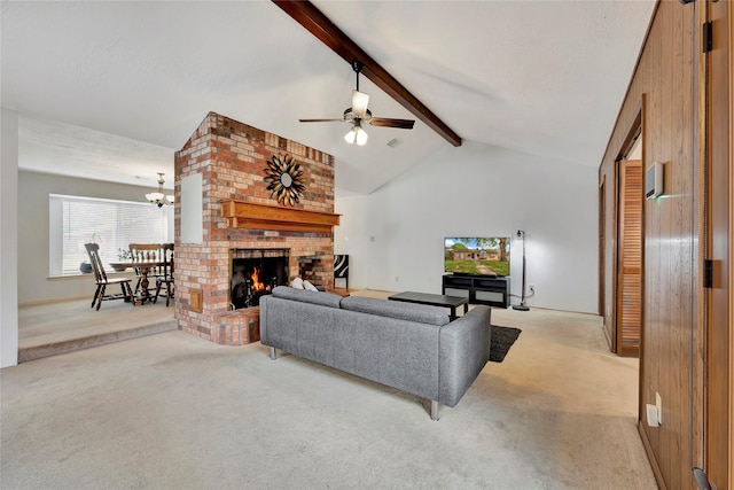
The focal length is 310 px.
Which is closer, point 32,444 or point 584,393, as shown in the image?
point 32,444

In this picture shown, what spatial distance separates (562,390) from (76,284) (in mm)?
7742

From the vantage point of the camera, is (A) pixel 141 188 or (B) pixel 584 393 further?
(A) pixel 141 188

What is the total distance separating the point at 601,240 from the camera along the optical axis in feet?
15.5

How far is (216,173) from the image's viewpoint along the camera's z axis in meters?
3.66

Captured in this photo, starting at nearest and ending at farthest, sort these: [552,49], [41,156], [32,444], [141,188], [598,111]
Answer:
[32,444]
[552,49]
[598,111]
[41,156]
[141,188]

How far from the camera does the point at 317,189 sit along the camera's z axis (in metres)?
5.09

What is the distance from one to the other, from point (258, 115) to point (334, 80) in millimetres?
1033

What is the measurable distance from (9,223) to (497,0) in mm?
4452

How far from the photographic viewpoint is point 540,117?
3.56m

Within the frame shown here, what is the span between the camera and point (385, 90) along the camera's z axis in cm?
365

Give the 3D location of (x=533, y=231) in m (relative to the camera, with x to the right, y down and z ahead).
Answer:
(3.01, -0.25, 5.58)

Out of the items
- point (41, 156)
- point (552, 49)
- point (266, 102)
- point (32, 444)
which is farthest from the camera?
point (41, 156)

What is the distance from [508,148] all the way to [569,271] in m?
2.42

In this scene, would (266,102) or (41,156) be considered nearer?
(266,102)

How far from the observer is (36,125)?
3.44 metres

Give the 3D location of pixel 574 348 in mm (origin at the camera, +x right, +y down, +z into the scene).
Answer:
(2318, 1156, 3459)

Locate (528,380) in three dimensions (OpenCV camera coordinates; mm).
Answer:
(1377, 1157, 2641)

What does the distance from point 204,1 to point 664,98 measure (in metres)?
3.02

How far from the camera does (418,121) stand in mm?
5176

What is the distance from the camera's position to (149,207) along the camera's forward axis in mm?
6910

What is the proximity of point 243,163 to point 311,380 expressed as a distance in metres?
2.80

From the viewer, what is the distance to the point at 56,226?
5.60 meters
